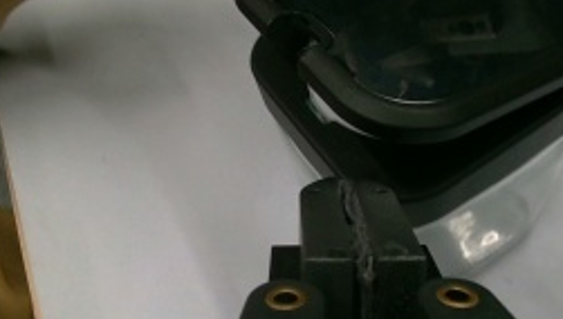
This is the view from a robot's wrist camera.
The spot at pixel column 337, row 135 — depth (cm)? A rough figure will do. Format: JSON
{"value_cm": 10}
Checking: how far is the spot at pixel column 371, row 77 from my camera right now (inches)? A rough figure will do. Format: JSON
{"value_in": 4}
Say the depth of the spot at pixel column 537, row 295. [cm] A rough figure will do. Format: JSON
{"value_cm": 16}
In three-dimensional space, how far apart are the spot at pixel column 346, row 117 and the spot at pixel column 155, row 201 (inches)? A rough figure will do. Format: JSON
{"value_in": 5}
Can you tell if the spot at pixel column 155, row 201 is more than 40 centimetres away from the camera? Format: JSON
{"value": false}
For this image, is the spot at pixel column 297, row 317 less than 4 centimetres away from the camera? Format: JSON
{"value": false}
